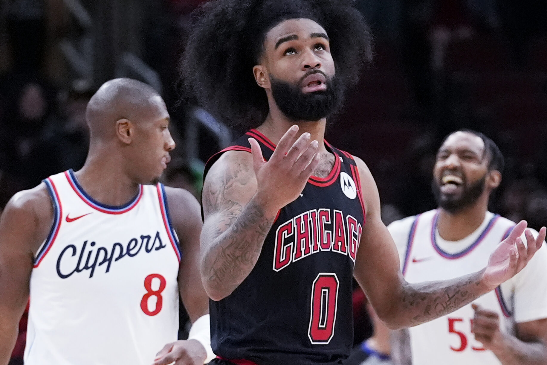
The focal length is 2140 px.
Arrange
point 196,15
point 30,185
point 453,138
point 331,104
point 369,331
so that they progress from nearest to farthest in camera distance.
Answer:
point 331,104, point 196,15, point 453,138, point 369,331, point 30,185

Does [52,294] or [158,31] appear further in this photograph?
[158,31]

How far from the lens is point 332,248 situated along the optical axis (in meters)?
7.55

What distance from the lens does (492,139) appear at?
793 inches

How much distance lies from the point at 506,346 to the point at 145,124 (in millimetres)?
2005

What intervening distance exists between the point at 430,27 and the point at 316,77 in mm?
19285

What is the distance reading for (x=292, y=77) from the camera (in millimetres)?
7638

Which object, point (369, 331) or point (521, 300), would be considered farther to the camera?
point (369, 331)

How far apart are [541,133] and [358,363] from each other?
417 inches

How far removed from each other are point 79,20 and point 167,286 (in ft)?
49.7

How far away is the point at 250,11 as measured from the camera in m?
8.36

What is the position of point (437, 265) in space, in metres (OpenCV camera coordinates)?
(0.83, 0.42, 10.82)

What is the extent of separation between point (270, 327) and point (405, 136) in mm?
17203

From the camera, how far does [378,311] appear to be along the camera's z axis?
331 inches

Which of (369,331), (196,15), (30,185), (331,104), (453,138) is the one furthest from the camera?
(30,185)

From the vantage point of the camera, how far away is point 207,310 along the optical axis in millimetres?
8853

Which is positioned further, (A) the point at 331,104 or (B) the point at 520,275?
(B) the point at 520,275

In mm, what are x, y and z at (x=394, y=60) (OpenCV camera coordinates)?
(1538, -1553, 27226)

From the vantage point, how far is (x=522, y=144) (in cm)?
2413

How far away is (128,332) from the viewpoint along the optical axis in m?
8.54

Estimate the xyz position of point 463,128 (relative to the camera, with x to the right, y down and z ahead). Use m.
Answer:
(1.94, -0.55, 21.83)

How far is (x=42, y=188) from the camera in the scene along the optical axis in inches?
344

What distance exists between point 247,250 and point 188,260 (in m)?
2.29
